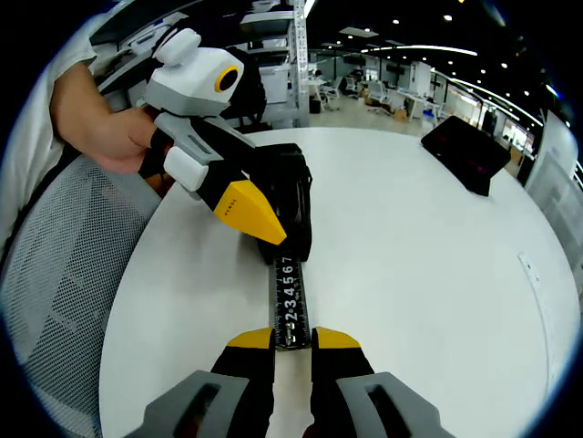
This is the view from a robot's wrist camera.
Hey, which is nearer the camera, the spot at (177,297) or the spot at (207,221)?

The spot at (177,297)

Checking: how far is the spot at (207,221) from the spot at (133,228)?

0.137m

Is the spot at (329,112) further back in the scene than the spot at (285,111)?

Yes

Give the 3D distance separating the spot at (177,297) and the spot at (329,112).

4.145m

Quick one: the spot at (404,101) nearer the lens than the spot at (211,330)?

No

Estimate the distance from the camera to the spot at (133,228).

0.219m

